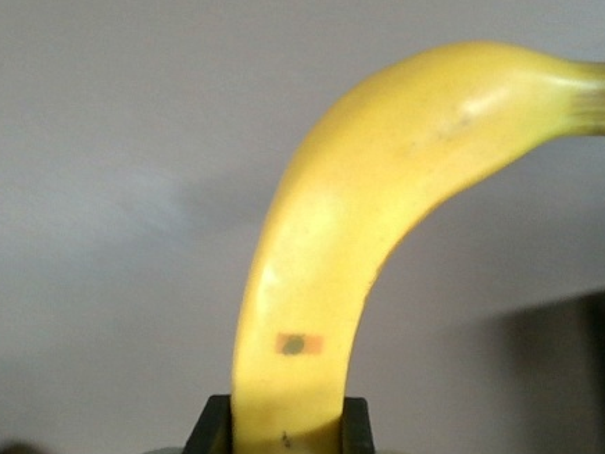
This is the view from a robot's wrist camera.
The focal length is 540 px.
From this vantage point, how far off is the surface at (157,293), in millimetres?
364 mm.
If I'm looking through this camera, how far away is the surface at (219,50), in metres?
0.345 m.
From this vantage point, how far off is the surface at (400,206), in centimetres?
12.8 cm.
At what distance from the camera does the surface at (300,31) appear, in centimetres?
34.0 cm.
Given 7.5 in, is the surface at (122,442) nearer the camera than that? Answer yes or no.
No.
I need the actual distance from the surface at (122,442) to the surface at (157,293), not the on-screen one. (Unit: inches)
4.4 in.
